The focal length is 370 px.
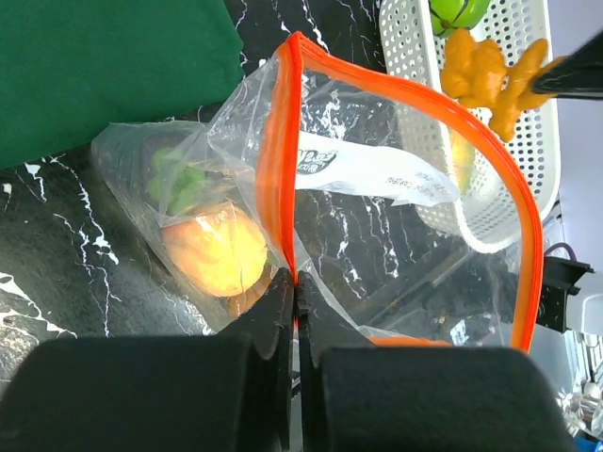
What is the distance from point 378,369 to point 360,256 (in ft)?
1.42

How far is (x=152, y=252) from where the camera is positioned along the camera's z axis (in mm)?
314

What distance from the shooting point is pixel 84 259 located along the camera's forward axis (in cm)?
28.7

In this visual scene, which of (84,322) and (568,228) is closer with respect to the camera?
(84,322)

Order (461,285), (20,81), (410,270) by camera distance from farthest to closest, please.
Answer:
(461,285), (410,270), (20,81)

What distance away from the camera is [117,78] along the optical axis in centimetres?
26.5

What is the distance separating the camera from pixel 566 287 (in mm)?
417

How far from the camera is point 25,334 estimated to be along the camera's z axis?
27.0 centimetres

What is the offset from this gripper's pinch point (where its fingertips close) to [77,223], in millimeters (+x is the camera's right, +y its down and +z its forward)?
(-173, -24, 133)

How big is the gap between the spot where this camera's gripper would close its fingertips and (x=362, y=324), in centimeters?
34.1

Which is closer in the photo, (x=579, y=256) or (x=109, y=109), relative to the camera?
(x=109, y=109)

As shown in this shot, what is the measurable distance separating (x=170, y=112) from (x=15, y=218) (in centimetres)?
13.8

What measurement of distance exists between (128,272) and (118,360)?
30.1 centimetres

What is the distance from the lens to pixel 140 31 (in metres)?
0.27

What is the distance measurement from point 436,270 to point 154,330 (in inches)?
15.25

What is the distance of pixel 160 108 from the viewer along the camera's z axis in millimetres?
291

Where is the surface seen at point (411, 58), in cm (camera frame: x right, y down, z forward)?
(11.4, -17.9, 38.3)

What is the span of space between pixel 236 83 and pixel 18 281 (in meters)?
0.24

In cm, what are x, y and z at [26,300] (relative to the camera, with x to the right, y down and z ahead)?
(-20.5, 5.3, 26.9)

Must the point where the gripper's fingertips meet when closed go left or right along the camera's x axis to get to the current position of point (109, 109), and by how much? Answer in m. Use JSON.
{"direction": "left", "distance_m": 0.140}

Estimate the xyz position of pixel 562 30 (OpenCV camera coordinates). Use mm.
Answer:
(402, -309, 564)

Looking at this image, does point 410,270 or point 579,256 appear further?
point 579,256

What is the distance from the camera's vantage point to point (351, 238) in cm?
45.2

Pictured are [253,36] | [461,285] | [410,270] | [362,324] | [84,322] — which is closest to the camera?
[84,322]

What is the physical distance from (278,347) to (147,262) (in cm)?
27.1

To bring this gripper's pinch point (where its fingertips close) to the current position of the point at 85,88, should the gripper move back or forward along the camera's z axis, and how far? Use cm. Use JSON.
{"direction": "forward", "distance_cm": 10.5}

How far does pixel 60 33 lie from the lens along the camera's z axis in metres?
0.25
